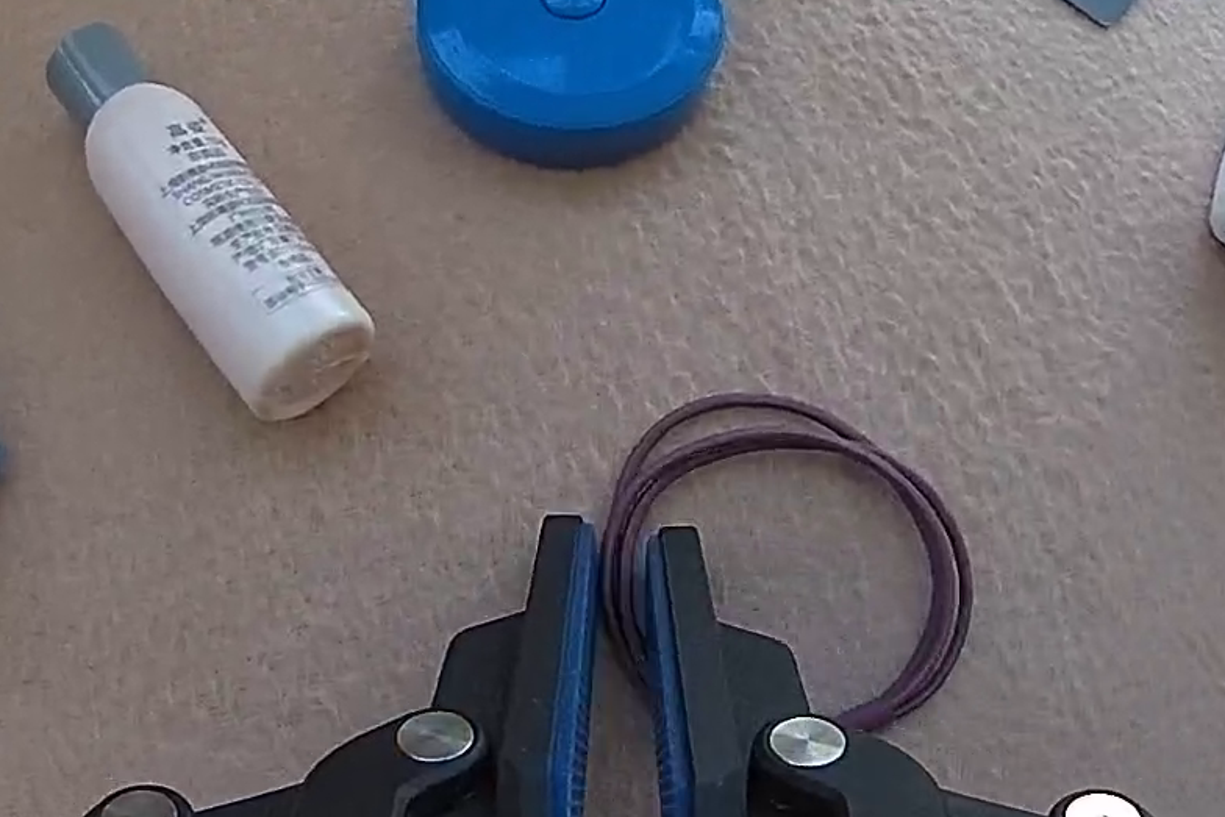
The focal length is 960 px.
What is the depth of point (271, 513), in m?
0.125
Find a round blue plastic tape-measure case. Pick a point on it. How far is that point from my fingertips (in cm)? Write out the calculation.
Where the fingertips would meet: at (616, 545), depth ≈ 13.1 cm
Round blue plastic tape-measure case: at (564, 22), depth ≈ 14.5 cm
Forward = object depth - fingertip depth = 14.5 - 13.1 = 1.4 cm
Right of the fingertips ≈ -0.8 cm
Down from the fingertips ≈ -7.7 cm
Straight-line distance = √(forward² + right² + down²) = √(1.4² + (-0.8)² + (-7.7)²) = 7.9 cm
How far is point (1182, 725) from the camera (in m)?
0.126
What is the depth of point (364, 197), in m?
0.145
